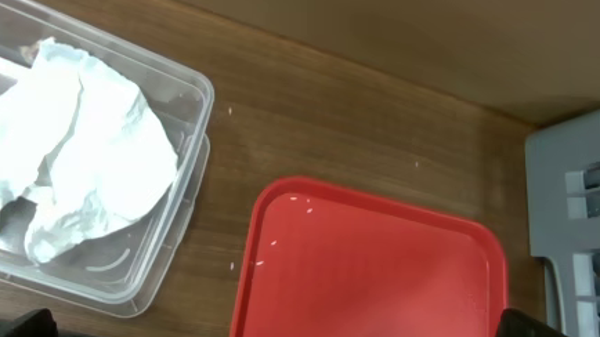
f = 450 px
**Question:** Compute the depth of the spot at (6, 113) in camera coordinates. Report lengths in centimeters.
**Answer:** 36.4 centimetres

**Question:** Judging by depth only, is the spot at (498, 60) nearer to the viewer than the spot at (532, 166)? (yes/no)
**Answer:** Yes

**Question:** Quick one: depth of the spot at (595, 243)? Report lengths in centimeters.
**Answer:** 47.8 centimetres

**Question:** Judging from the image, how far is the spot at (38, 194) from the spot at (6, 113)? Report lengths in centimeters.
**Answer:** 7.3 centimetres

**Question:** Tell me the distance from the viewpoint to the spot at (38, 194). Report lengths in centimeters.
**Answer:** 36.1 centimetres

**Question:** Based on this photo, what's the distance between the spot at (498, 60) and the spot at (344, 246)? Report lengths in centimeters.
**Answer:** 26.1 centimetres

